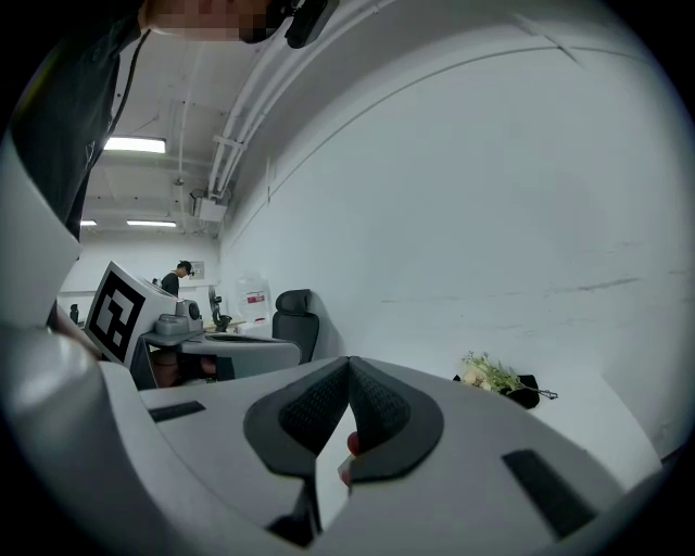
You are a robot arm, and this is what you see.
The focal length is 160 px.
point 210,254 camera depth: 375.6 centimeters
true distance point 210,254 to point 384,235: 510.3 centimeters
farther from viewpoint point 218,240 vs point 368,270: Point 218,240
point 315,200-point 384,235 closer to camera: Point 384,235
point 389,185 depth from viewpoint: 67.3 centimeters
